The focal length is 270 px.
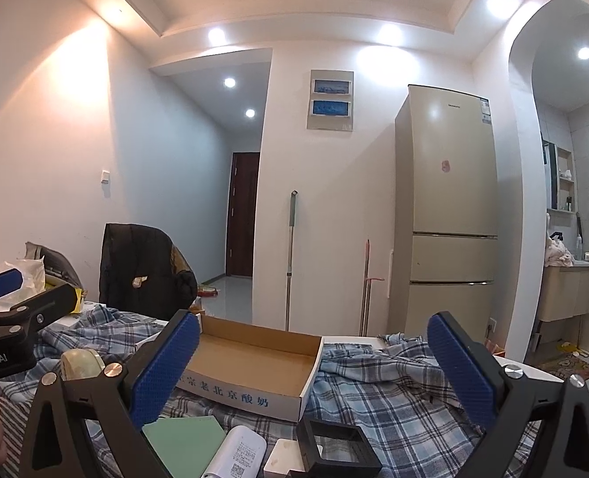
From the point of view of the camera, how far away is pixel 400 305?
139.5 cm

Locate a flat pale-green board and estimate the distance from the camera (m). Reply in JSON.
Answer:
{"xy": [185, 442], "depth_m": 0.166}

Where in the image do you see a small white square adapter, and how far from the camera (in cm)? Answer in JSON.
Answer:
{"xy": [286, 460], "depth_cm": 18.0}

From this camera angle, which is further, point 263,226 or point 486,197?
point 263,226

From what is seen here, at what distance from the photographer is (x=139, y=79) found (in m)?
1.87

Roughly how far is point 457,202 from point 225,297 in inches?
114.43

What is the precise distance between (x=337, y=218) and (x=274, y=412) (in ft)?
5.15

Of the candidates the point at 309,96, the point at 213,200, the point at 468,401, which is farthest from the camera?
the point at 213,200

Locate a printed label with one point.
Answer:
[233, 462]

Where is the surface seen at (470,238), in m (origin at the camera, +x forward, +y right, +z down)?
(1.185, 0.904, -0.001)

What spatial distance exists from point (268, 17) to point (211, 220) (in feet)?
9.94

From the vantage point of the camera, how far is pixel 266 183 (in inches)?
71.94

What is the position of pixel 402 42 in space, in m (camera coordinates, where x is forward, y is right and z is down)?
(1.588, 0.821, -1.551)

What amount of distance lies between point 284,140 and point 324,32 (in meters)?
0.96

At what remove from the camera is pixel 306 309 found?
5.865 ft

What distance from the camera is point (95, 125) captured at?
4.975ft

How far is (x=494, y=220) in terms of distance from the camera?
115.8 centimetres

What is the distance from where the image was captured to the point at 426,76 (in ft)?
5.37

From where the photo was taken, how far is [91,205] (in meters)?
1.63

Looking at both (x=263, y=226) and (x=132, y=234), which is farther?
(x=263, y=226)
